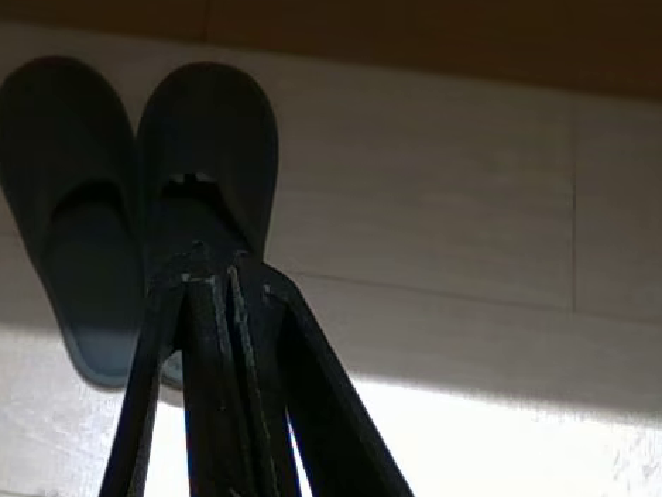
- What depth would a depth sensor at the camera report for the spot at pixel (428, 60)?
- 80 cm.
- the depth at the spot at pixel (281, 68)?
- 77 cm.
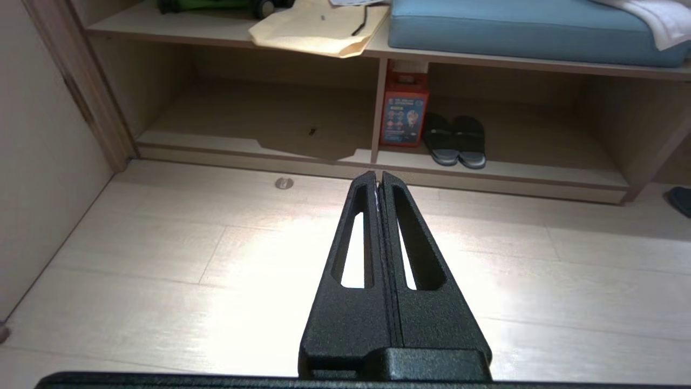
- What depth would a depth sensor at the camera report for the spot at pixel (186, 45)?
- 138 cm.
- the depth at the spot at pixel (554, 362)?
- 75 cm.
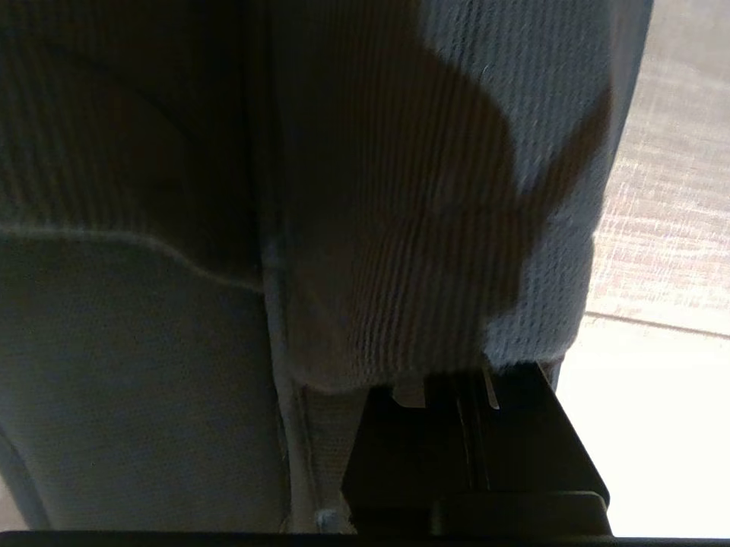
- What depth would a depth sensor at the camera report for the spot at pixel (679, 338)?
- 17 cm.
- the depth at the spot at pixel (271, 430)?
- 14 cm.
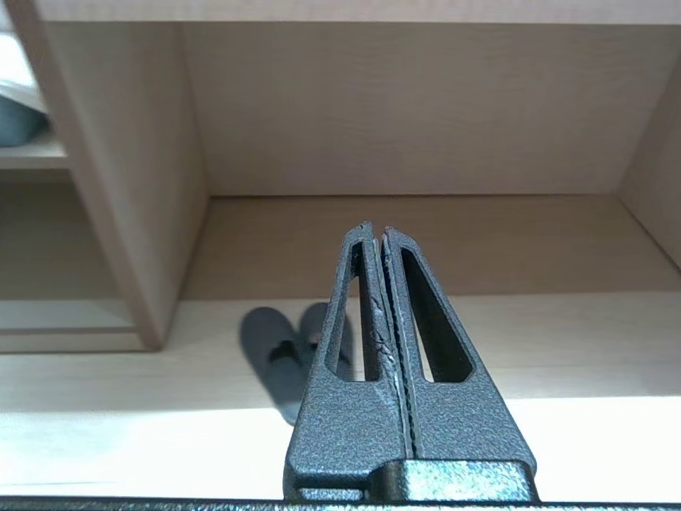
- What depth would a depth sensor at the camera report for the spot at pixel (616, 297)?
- 101 cm.
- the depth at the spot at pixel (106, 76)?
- 66 cm.
